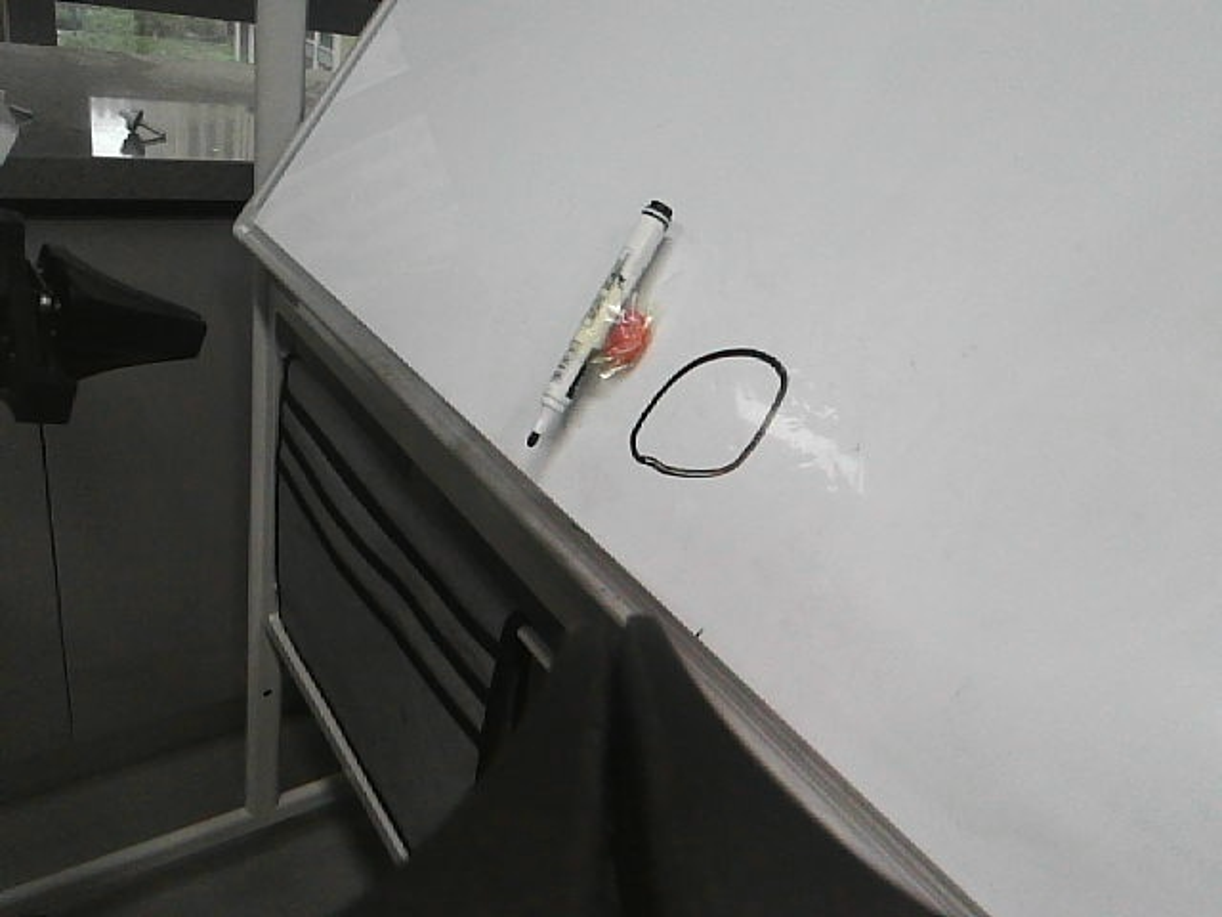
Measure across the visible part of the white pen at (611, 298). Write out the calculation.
True size ≈ 13.8 cm
Edges: (530, 445), (664, 204)
Size in the image = sqrt((664 - 530)^2 + (445 - 204)^2) = 276 px
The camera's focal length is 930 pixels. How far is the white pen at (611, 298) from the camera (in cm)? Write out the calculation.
Distance = focal length * true size / size in the image = 930 * 13.8 / 276 = 46.5 cm
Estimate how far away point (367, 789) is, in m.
0.827
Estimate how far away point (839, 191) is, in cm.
42.4
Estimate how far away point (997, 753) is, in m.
0.306
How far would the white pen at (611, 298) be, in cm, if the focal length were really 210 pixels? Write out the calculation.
Distance = focal length * true size / size in the image = 210 * 13.8 / 276 = 10.5 cm
